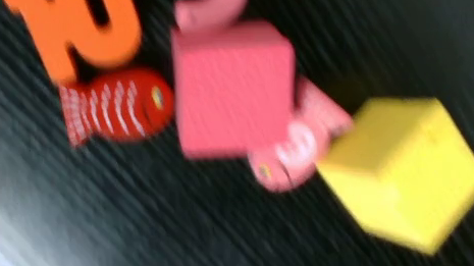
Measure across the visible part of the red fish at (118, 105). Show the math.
True span ≈ 2.4 cm
Edge pixels: (111, 74), (126, 140)
Span in pixels = √((126 - 111)² + (140 - 74)²) = 68 px
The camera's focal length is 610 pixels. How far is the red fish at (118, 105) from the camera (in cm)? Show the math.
Depth = focal length × true span / span in pixels = 610 × 2.4 / 68 = 21.5 cm
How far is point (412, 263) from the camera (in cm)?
25.8
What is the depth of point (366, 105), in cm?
23.5
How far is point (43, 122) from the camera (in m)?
0.22
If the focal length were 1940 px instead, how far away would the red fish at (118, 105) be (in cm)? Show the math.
Depth = focal length × true span / span in pixels = 1940 × 2.4 / 68 = 68.5 cm
